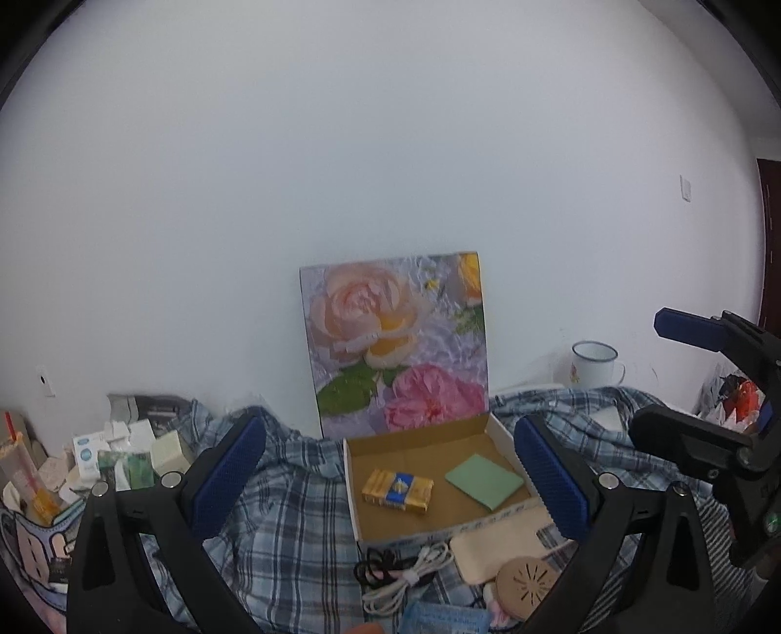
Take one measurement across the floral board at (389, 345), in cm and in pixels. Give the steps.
Physical size ≈ 29.1 cm
Edge pixels: (309, 354), (485, 336)
Apparent size = √((485 − 309)² + (354 − 336)²) = 177 px
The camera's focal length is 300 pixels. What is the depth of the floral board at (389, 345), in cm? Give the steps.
Depth = focal length × physical size / apparent size = 300 × 29.1 / 177 = 49.3 cm
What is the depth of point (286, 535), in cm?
28.3
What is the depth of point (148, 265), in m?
0.41
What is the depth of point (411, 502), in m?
0.32
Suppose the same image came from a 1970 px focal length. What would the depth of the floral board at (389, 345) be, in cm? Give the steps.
Depth = focal length × physical size / apparent size = 1970 × 29.1 / 177 = 323.9 cm
